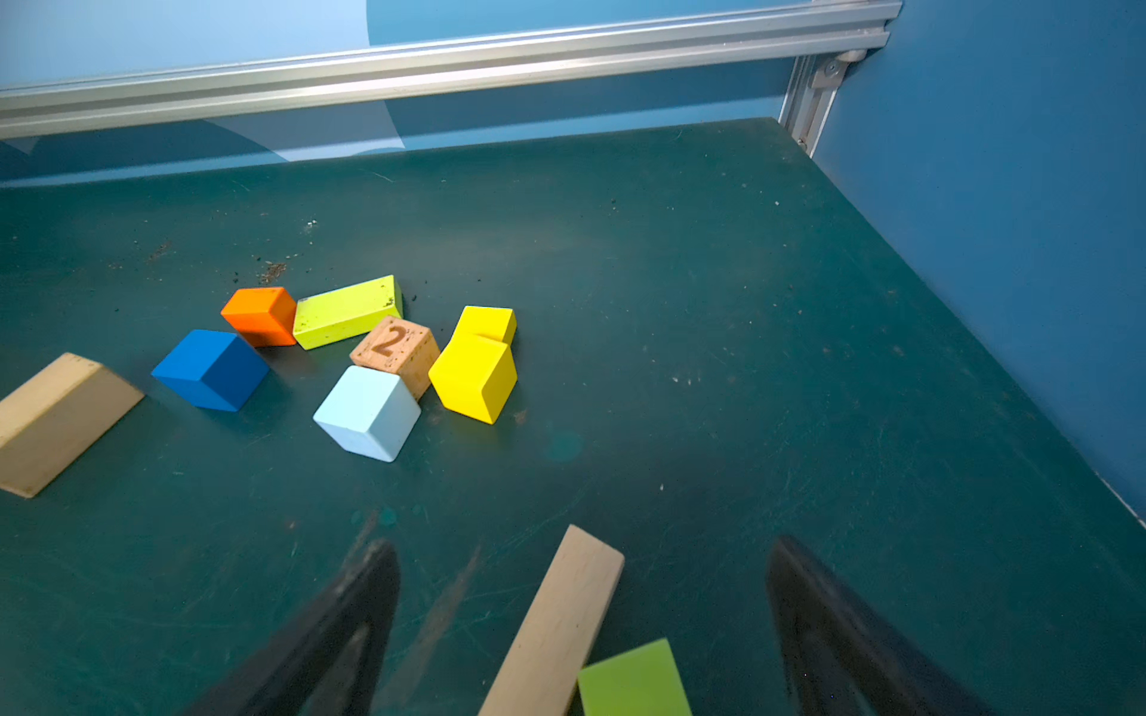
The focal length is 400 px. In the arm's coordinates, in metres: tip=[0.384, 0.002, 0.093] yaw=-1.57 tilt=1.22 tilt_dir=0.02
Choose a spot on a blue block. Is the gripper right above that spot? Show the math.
Blue block: pixel (212, 369)
Spot straight below the gripper: (582, 629)
Offset right in the image ~ -0.191 m
Offset up in the image ~ 0.102 m
Image right, in the arm's axes = (cos(yaw), sin(yaw)) = (cos(-1.57), sin(-1.57)) = (0.001, -1.000)
Image up, in the arm's axes = (-sin(yaw), cos(yaw)) = (1.000, 0.001)
Move = offset right * image right + offset up * image up = -0.191 * (0.001, -1.000) + 0.102 * (1.000, 0.001) = (0.102, 0.191) m
Goal = tip + move = (0.384, 0.002) + (0.102, 0.191) = (0.486, 0.193) m
Length of the move = sqrt(0.102**2 + 0.191**2) = 0.217 m
Lined up (within 0.02 m)? 0.217 >= 0.02, so no
